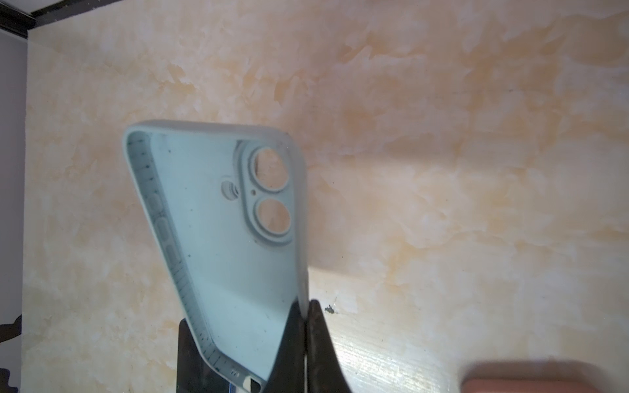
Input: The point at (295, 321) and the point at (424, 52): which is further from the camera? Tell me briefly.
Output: I think the point at (424, 52).
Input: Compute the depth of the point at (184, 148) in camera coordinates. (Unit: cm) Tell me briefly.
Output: It's 8.4 centimeters away.
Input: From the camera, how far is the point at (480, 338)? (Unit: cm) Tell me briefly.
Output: It's 14.8 centimeters away.
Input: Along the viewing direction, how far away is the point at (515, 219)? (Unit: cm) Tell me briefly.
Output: Looks like 14.1 centimeters.
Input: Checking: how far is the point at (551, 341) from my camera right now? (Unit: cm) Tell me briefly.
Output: Roughly 13.5 centimeters from the viewpoint.
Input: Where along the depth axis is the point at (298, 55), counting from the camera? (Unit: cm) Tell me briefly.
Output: Roughly 19.2 centimeters from the viewpoint.
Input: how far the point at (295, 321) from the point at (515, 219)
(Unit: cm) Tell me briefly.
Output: ~15.3 centimeters
